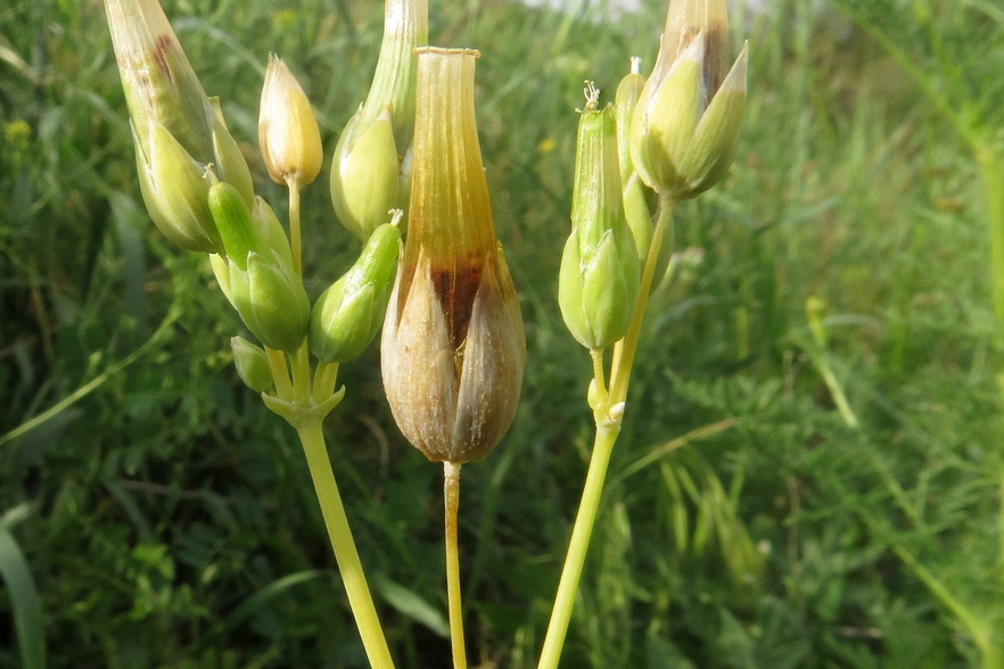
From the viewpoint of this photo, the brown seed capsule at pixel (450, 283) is 96 millimetres away.
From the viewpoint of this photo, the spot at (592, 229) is 98 millimetres away.
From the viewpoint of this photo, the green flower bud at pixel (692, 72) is 103 millimetres away.
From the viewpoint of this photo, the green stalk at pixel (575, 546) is 97 millimetres away.
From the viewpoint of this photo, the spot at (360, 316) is 96 millimetres away.
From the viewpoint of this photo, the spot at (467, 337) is 95 millimetres away.
